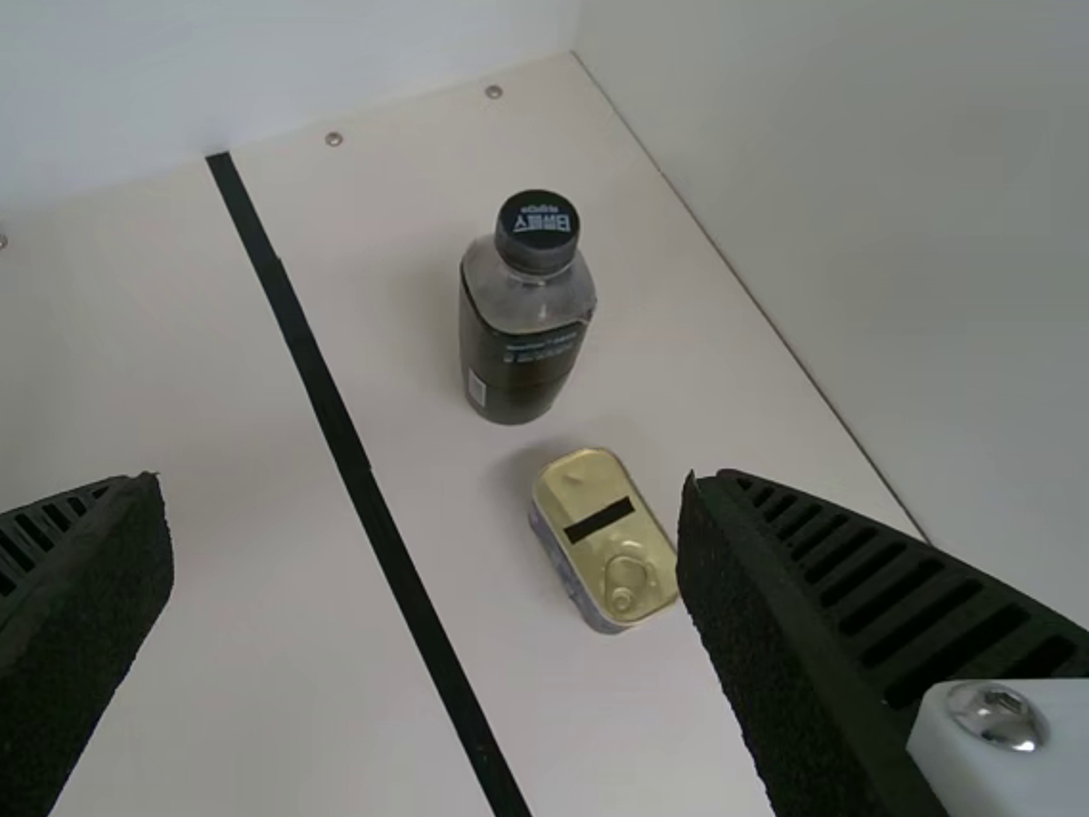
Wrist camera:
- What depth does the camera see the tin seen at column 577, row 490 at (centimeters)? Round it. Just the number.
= 43
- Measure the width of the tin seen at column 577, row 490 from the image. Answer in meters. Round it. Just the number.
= 0.06
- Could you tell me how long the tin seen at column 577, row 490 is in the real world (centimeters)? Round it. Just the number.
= 10
